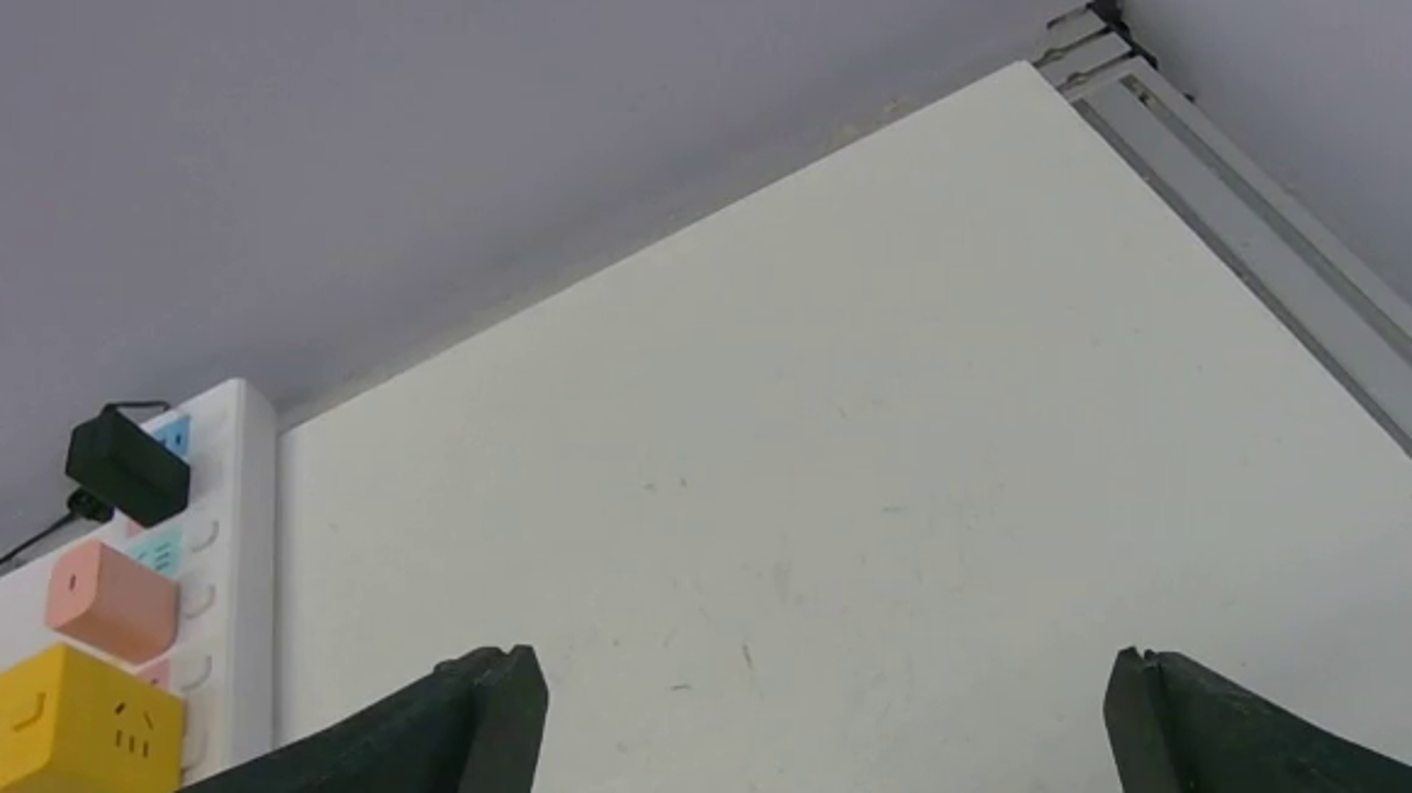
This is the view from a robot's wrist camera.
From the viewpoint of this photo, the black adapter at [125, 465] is 51.5 cm away.
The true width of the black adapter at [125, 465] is 3.7 cm.
